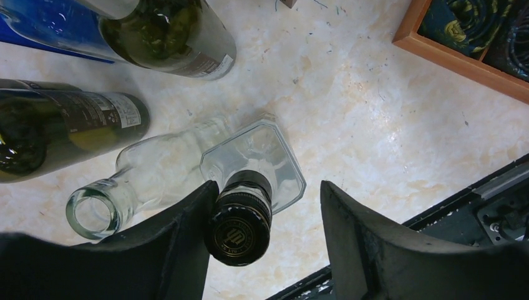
Q1. Along the image's horizontal axis, which side of the labelled wine bottle at (63, 126) do the jaws fall on?
A1. right

Q2. Tell me if the wooden tray at (469, 67) is on the right or left side of the gripper as shown in the photo.
A2. right

Q3. To get to the labelled wine bottle at (63, 126), what vertical direction in the photo does the wooden tray at (469, 67) need to move in?
A3. down

